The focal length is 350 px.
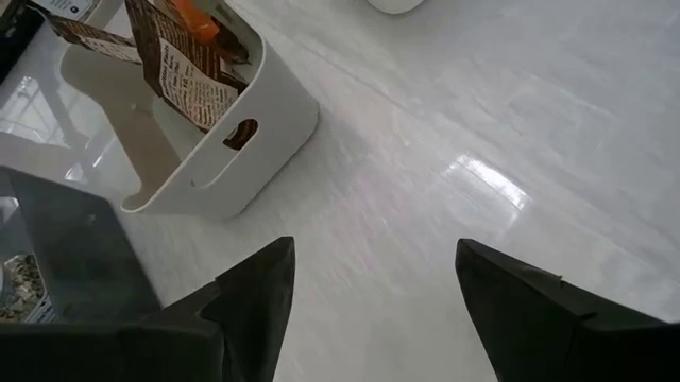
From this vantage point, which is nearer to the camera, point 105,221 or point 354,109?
point 354,109

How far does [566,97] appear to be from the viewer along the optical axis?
19.9 cm

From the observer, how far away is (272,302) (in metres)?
0.083

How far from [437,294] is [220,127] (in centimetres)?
15.8

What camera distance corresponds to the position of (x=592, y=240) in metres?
0.178

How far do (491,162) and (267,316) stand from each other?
172 mm

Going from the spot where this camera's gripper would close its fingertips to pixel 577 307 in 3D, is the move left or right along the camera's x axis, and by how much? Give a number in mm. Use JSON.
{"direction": "right", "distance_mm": 32}

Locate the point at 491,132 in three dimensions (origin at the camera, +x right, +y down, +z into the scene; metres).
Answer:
(0.089, -0.038, 0.212)

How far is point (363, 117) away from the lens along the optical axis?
25.2 centimetres

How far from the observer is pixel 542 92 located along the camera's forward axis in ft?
0.672

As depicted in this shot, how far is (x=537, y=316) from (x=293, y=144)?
8.26 inches

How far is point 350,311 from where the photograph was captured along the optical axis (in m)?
0.223

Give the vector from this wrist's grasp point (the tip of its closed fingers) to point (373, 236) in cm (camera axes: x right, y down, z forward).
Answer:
(0.7, 1.0, 11.9)

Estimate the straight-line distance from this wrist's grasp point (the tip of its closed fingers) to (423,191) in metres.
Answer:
0.120

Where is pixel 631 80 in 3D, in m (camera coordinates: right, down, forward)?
(0.156, -0.062, 0.188)

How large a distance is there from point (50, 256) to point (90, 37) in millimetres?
156

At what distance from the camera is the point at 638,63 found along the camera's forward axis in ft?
0.617

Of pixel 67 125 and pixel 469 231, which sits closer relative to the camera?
pixel 469 231

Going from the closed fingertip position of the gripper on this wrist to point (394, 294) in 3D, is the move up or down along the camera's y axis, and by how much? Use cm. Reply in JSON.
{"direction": "down", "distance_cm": 4.4}

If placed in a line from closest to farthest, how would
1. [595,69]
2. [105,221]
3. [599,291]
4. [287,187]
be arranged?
[599,291], [595,69], [287,187], [105,221]

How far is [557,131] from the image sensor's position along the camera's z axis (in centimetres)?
19.7

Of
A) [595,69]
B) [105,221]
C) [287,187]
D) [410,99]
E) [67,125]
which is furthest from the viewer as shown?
[67,125]

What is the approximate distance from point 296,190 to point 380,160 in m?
0.068

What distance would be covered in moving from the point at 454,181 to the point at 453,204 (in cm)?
1.4

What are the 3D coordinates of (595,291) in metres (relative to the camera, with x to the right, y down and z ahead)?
(0.125, 0.049, 0.172)

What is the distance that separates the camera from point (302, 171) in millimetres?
263

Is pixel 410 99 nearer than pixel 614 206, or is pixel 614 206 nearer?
pixel 614 206
